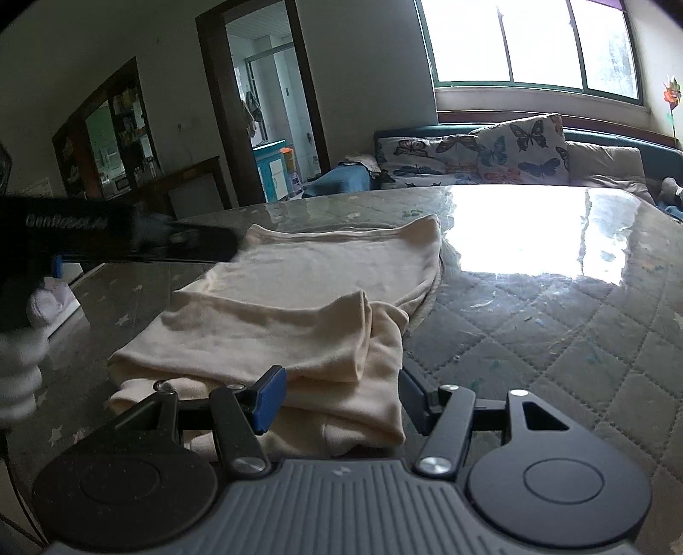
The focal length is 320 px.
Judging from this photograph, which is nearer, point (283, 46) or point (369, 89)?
point (369, 89)

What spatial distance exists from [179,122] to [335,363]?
292.6cm

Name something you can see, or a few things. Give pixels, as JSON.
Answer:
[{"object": "cream garment", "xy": [298, 308]}]

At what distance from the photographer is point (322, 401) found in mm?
166

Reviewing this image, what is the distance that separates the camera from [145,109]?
2175 millimetres

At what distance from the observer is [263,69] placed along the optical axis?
11.385 feet

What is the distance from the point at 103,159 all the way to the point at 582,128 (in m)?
5.693

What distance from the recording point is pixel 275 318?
0.833ft

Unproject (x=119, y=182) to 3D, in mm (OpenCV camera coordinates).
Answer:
(-3451, -1773, 3805)

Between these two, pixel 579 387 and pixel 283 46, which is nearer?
pixel 579 387

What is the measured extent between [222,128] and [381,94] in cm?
128.9

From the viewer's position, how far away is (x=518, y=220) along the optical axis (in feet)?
1.221

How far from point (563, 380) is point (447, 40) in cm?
287.2

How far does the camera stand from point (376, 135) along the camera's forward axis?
1.857 meters

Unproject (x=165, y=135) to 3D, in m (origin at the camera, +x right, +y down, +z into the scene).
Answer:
(-1.613, -1.475, 2.305)

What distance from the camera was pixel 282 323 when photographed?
249 millimetres

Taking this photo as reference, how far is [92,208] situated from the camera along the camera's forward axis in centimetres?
8.5
